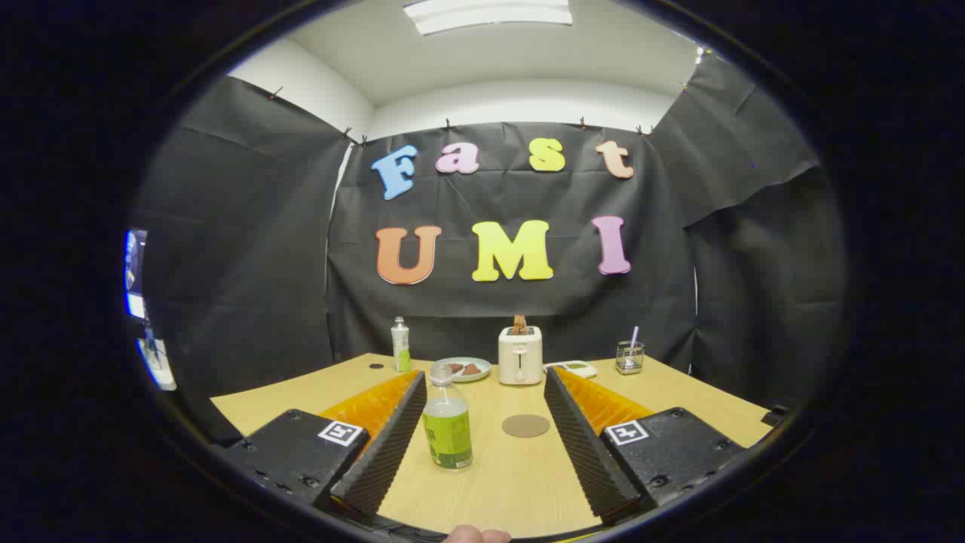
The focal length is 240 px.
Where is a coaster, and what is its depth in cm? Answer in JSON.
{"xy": [525, 425], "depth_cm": 38.3}
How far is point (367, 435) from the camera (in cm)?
6.4
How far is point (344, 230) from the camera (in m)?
0.977
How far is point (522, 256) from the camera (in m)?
0.982
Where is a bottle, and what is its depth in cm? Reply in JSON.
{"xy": [447, 418], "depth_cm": 23.6}
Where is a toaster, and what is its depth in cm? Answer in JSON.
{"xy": [520, 354], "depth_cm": 62.3}
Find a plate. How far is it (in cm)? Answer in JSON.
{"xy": [482, 372], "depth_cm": 67.5}
